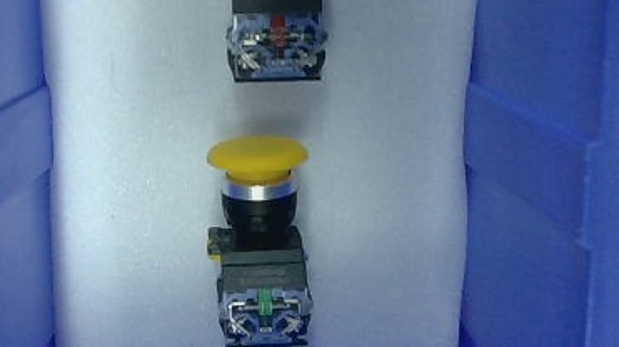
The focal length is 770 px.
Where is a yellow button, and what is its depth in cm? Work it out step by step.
Location: (252, 159)
Opposite edges: (209, 160), (304, 160)
Span in pixels = 304 - 209 = 95 px
Real span: about 3.5 cm
Depth = focal length * real span / span in pixels = 770 * 3.5 / 95 = 28.4 cm
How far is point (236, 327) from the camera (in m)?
0.295
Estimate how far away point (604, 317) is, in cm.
21.3
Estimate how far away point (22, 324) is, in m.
0.281
